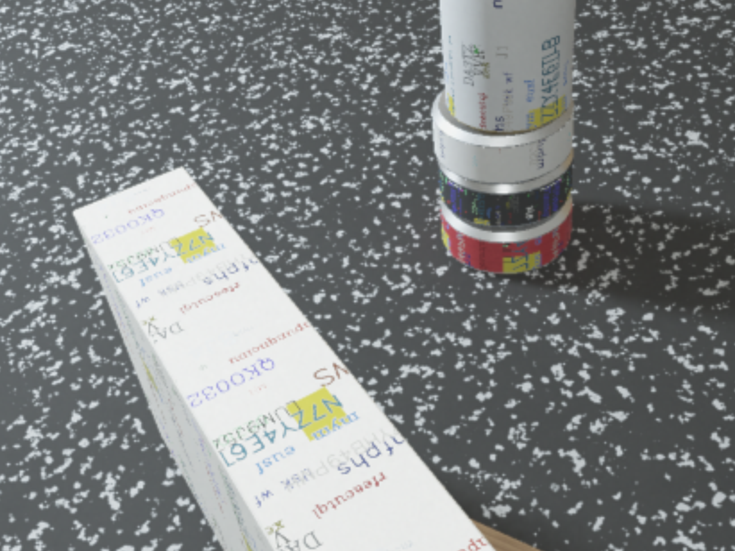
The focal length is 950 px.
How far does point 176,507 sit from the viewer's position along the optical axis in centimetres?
50.5

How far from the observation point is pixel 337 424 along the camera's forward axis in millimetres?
323

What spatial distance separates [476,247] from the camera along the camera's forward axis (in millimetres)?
600

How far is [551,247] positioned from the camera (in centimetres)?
60.3

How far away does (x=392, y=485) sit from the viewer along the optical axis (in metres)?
0.302

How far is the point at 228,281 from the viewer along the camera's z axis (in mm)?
385

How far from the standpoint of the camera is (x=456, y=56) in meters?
0.525

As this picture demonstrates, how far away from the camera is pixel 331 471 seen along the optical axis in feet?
1.014

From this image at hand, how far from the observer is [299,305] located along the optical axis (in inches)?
24.11
